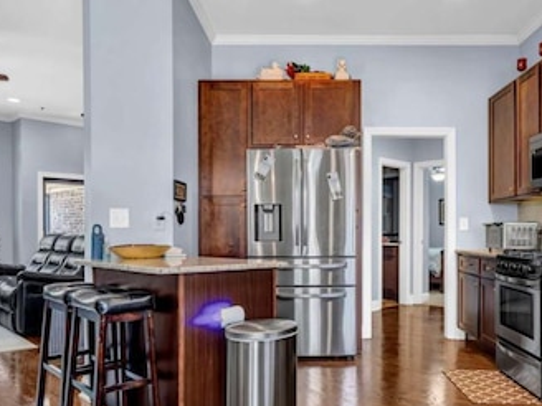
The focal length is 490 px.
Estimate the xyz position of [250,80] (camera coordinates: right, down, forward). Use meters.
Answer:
(-0.16, -1.06, 4.42)

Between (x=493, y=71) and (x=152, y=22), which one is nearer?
(x=152, y=22)

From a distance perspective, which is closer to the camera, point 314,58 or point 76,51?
point 314,58

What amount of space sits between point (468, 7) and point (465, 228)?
6.40ft

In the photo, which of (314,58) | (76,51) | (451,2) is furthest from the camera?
(76,51)

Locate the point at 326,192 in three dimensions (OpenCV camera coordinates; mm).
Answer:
(462, -77, 3997)

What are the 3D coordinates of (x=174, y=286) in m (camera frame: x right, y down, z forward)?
(-0.45, 0.40, 2.34)

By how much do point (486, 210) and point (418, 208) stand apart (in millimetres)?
2305

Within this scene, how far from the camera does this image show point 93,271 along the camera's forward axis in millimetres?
3142

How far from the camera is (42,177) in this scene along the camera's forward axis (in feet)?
27.9

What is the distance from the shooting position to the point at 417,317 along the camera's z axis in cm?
576

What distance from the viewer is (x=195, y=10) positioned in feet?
14.0

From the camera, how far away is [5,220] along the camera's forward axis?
848cm

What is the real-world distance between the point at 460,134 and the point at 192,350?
352 centimetres

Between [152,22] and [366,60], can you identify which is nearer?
[152,22]

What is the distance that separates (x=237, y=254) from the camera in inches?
166

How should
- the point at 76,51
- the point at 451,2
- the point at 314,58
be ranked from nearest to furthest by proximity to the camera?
the point at 451,2 < the point at 314,58 < the point at 76,51

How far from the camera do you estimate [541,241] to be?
3.92 metres

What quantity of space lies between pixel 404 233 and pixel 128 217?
464 cm

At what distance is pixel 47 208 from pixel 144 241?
20.1ft

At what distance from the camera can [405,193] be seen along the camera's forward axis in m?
6.94

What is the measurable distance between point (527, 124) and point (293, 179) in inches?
75.0

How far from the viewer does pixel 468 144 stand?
184 inches
